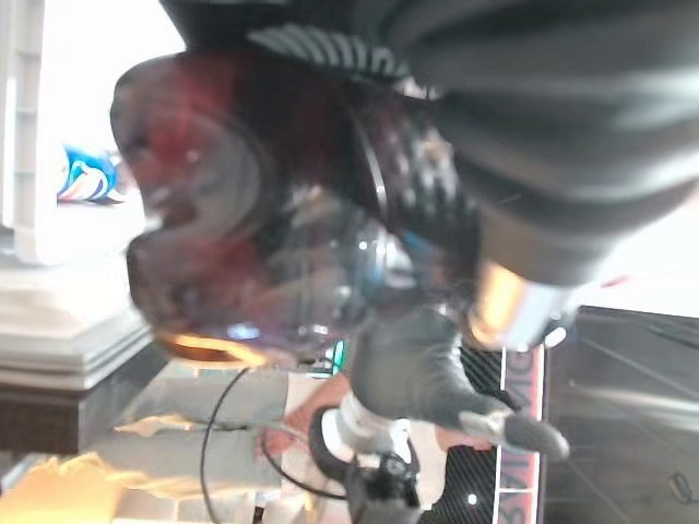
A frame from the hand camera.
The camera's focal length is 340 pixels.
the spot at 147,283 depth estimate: 2.8 inches.
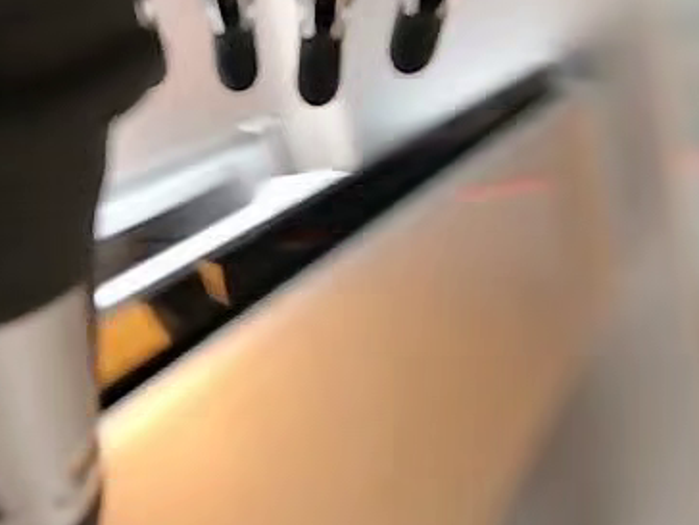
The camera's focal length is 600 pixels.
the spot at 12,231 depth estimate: 2.1 inches.
